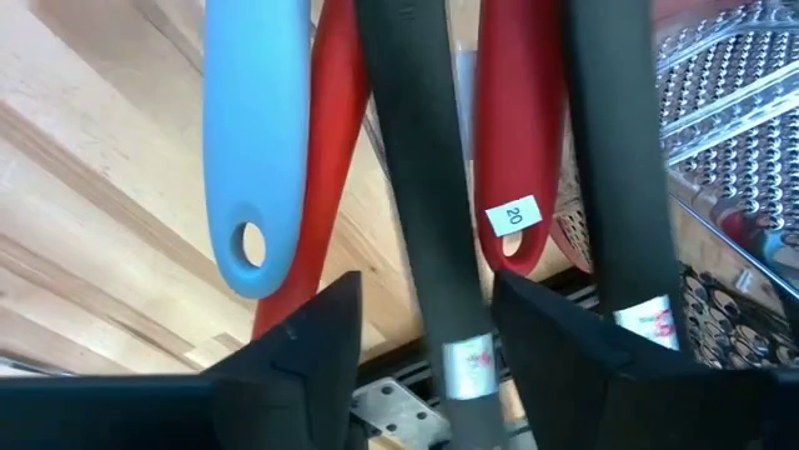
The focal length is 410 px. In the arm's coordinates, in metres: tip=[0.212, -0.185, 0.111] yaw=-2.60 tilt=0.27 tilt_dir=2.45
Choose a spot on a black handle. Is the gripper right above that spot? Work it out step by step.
Black handle: at (425, 225)
Where the gripper would land: (436, 290)
Gap right in the picture ≈ -0.004 m
Gap up in the picture ≈ 0.024 m
Picture right, in the arm's axes = (cos(yaw), sin(yaw)) = (cos(-2.60), sin(-2.60)) = (-0.857, -0.516)
Picture up, in the arm's axes = (-sin(yaw), cos(yaw)) = (0.516, -0.857)
Move = gap right * picture right + gap up * picture up = -0.004 * (-0.857, -0.516) + 0.024 * (0.516, -0.857) = (0.016, -0.019) m
Goal = tip + move = (0.212, -0.185) + (0.016, -0.019) = (0.228, -0.204) m
Length of the move = sqrt(0.016^2 + (-0.019)^2) = 0.025 m
Lined up (within 0.02 m)? 0.025 >= 0.02, so no
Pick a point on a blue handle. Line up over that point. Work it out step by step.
Blue handle: at (256, 139)
Where the gripper would land: (436, 290)
Gap right in the picture ≈ -0.040 m
Gap up in the picture ≈ 0.043 m
Picture right, in the arm's axes = (cos(yaw), sin(yaw)) = (cos(-2.60), sin(-2.60)) = (-0.857, -0.516)
Picture up, in the arm's axes = (-sin(yaw), cos(yaw)) = (0.516, -0.857)
Move = gap right * picture right + gap up * picture up = -0.040 * (-0.857, -0.516) + 0.043 * (0.516, -0.857) = (0.056, -0.016) m
Goal = tip + move = (0.212, -0.185) + (0.056, -0.016) = (0.268, -0.201) m
Length of the move = sqrt(0.056^2 + (-0.016)^2) = 0.058 m
Lined up to begin with (within 0.02 m)? 0.058 >= 0.02, so no
